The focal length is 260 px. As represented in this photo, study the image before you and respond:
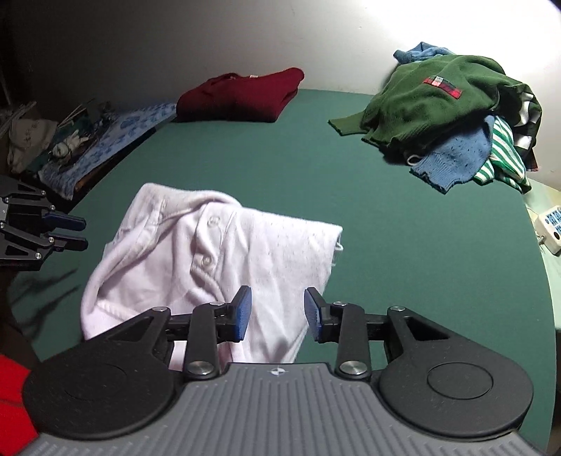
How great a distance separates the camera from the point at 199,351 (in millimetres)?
63

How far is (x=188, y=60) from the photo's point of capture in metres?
0.670

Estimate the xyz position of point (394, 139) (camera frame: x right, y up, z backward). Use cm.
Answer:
(17.6, 13.3, -35.3)

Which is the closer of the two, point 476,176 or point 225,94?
point 476,176

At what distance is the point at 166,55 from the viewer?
673 mm

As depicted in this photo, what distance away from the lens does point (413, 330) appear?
0.078 metres

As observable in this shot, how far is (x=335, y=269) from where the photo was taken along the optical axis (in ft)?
0.843

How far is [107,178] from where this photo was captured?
17.82 inches

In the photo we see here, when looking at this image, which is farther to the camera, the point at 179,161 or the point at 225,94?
the point at 225,94

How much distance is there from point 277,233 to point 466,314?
0.677 ft

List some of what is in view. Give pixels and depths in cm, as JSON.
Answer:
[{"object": "green sweater", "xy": [438, 98], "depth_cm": 31.4}, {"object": "green tabletop", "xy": [403, 245], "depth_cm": 26.5}]

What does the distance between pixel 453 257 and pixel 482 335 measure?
3.83 inches

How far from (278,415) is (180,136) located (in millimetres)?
576

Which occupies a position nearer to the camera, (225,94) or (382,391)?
(382,391)

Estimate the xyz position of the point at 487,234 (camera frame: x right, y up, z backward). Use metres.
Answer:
(0.269, -0.010, -0.255)

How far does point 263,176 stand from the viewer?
376mm

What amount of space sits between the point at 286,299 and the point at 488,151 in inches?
15.52

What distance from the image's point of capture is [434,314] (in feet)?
0.676
